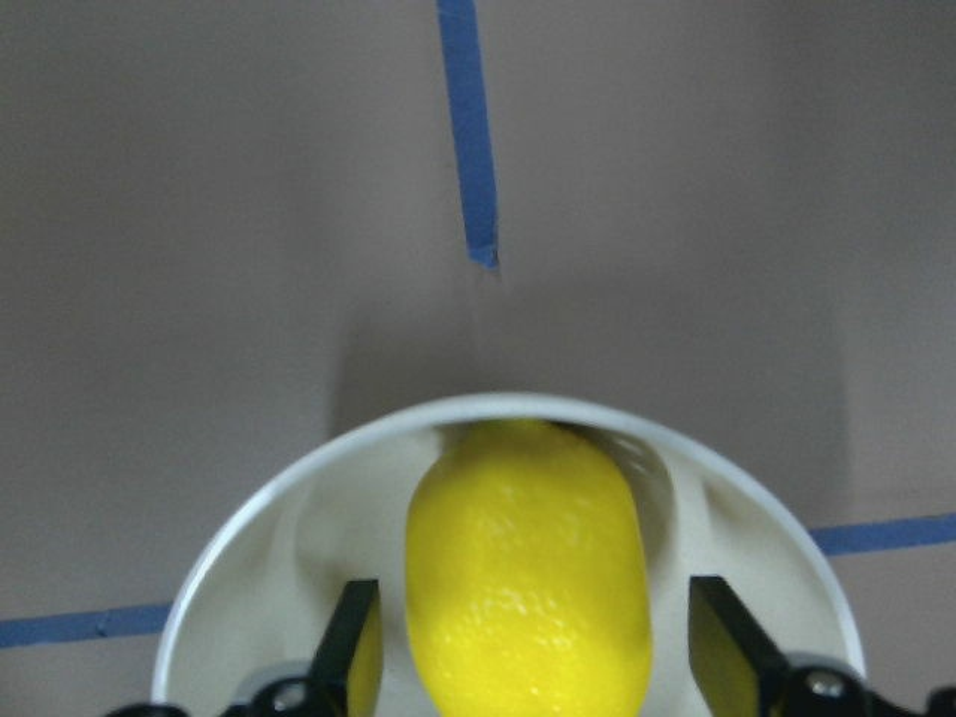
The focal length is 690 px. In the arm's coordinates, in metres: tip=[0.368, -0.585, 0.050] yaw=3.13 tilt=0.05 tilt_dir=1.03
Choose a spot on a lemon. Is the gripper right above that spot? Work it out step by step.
Lemon: at (526, 568)
Going straight down, the gripper lands at: (532, 608)
Offset right in the image ≈ -0.001 m
Offset up in the image ≈ 0.013 m
Image right, in the arm's axes = (cos(yaw), sin(yaw)) = (cos(3.13), sin(3.13)) = (-1.000, 0.012)
Image up, in the arm's axes = (-sin(yaw), cos(yaw)) = (-0.012, -1.000)
Move = offset right · image right + offset up · image up = -0.001 · (-1.000, 0.012) + 0.013 · (-0.012, -1.000) = (0.001, -0.013) m
New position = tip + move = (0.368, -0.585) + (0.001, -0.013) = (0.369, -0.598) m
Length of the move = √(0.001² + (-0.013)²) = 0.013 m
Lined up (within 0.02 m)? 0.013 < 0.02, so yes
